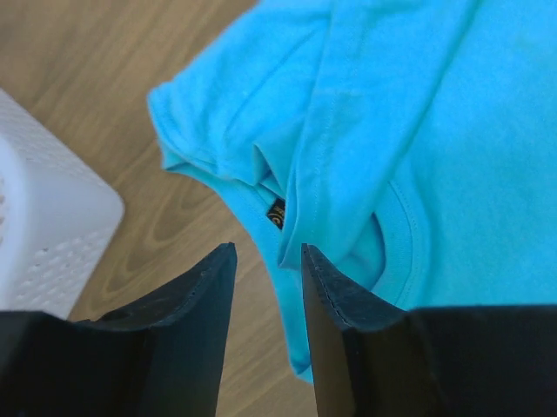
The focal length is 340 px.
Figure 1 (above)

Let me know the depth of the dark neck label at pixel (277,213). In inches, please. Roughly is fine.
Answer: Roughly 8 in.
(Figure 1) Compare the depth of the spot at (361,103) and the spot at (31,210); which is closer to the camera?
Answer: The spot at (31,210) is closer to the camera.
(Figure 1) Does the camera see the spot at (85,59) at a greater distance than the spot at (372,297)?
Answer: yes
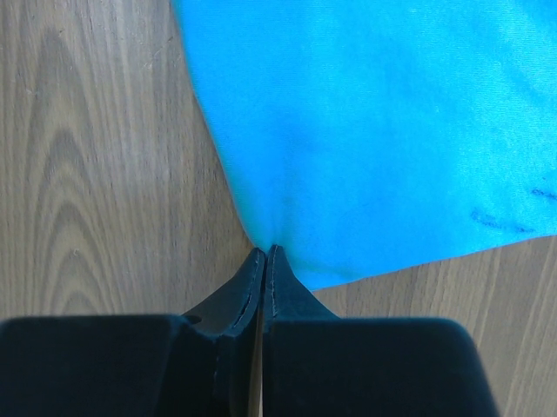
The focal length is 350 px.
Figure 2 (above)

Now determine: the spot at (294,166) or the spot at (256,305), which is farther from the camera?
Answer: The spot at (294,166) lies farther out.
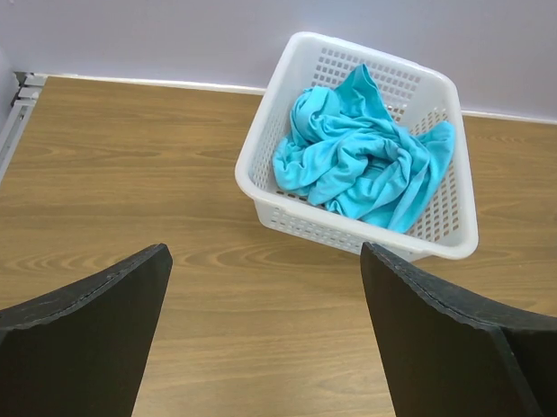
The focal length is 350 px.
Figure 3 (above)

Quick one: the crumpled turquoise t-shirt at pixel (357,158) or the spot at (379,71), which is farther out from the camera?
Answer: The spot at (379,71) is deeper.
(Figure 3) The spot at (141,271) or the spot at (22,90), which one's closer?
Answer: Pretty sure it's the spot at (141,271).
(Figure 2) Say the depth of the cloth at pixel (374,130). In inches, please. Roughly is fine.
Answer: Maybe 6 in.
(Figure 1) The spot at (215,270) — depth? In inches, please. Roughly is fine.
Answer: 4 in or so.
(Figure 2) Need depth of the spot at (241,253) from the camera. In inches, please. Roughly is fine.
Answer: Around 6 in.
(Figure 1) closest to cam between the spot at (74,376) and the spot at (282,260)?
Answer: Pretty sure it's the spot at (74,376).
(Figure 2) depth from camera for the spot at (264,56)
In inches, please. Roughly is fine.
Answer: The spot at (264,56) sits about 5 in away.
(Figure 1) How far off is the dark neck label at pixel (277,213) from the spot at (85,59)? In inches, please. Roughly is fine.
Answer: About 8 in.
